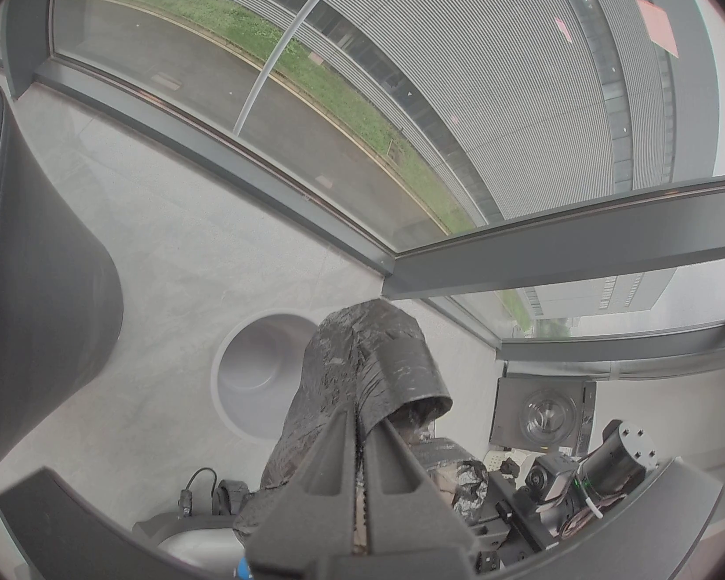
Taking depth into account, what's the distance between pixel <454, 154> and pixel <510, 166> in cm? Answer in a sentence.
Measured in 3D, the distance from pixel <454, 154> to pixel <510, 166> is 13.0 centimeters.
What is the distance between the camera and pixel <556, 373> in cm? Answer in a sentence.
Along the camera's viewing axis, pixel <556, 373> is 151.9 centimeters out.
i need the depth for pixel <472, 197>
Answer in cm. Answer in a sentence.
The photo places pixel <472, 197> at a depth of 52.6 centimeters.
Please tell me whether pixel <510, 166> or pixel <457, 314> is farther from the camera. Answer in a sentence.
Checking pixel <510, 166> against pixel <457, 314>, the farther from the camera turns out to be pixel <457, 314>.
how far between pixel <556, 373> and pixel <541, 425>
Answer in cm. Answer in a sentence.
The direct distance between pixel <556, 373> and pixel <541, 425> works out to 45.3 centimeters.
